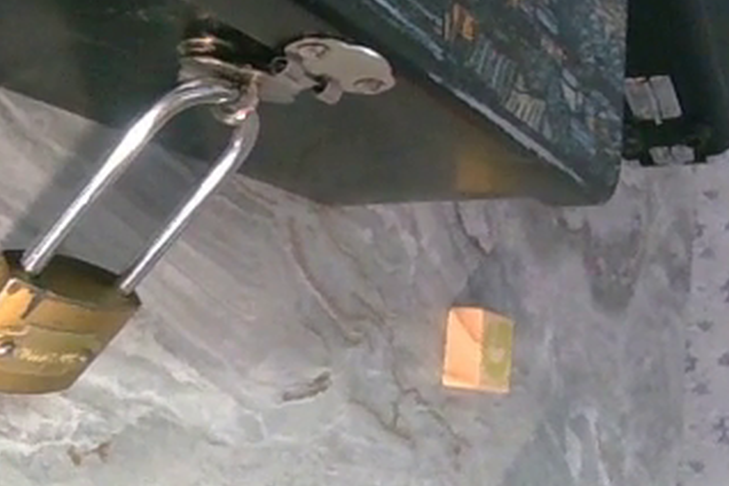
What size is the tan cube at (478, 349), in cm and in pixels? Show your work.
True span ≈ 2.9 cm
Endpoints: (475, 388), (481, 311)
Span in the image = √((481 - 475)² + (388 - 311)²) = 77 px
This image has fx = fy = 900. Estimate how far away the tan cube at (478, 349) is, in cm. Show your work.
Depth = focal length × true span / span in the image = 900 × 2.9 / 77 = 33.9 cm
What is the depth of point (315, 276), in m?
0.268
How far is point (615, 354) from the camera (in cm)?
51.7
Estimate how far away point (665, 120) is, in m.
0.462
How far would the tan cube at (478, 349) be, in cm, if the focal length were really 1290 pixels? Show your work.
Depth = focal length × true span / span in the image = 1290 × 2.9 / 77 = 48.6 cm
